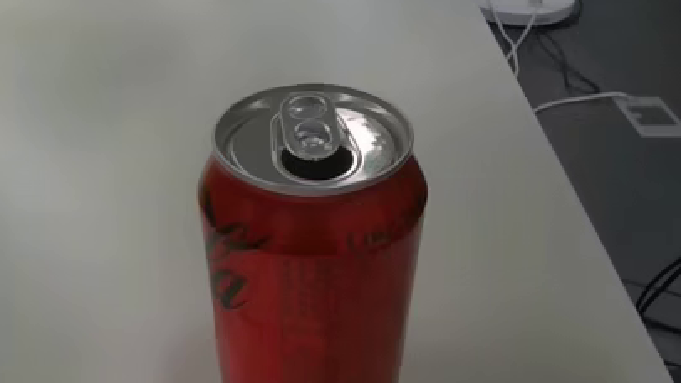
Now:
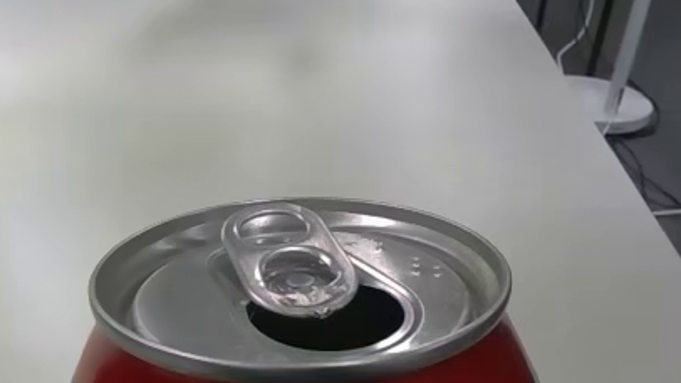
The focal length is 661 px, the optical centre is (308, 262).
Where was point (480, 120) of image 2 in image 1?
[388, 13]
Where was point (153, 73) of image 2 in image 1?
out of view
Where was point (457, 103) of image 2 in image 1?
[368, 0]
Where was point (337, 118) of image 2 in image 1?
[268, 19]
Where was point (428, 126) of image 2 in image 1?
[344, 22]
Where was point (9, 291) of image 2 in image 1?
[23, 170]
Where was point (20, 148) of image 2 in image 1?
out of view
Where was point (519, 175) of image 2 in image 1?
[417, 56]
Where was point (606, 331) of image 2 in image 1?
[474, 163]
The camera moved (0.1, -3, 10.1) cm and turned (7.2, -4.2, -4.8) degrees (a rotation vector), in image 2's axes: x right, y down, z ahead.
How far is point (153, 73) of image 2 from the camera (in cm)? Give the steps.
Same point in image 1: out of view, so can't triangulate
Depth by eye ≈ 53.8 cm
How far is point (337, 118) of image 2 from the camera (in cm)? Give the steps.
Same point in image 1: (268, 19)
Lens distortion: small
Corrected for the turn = (268, 19) rotated by (-7.2, 4.2, 4.8) degrees = (333, 109)
Parallax in y = 109 − 118 = -9 px, too small to triangulate
Depth by eye ≈ 46.5 cm
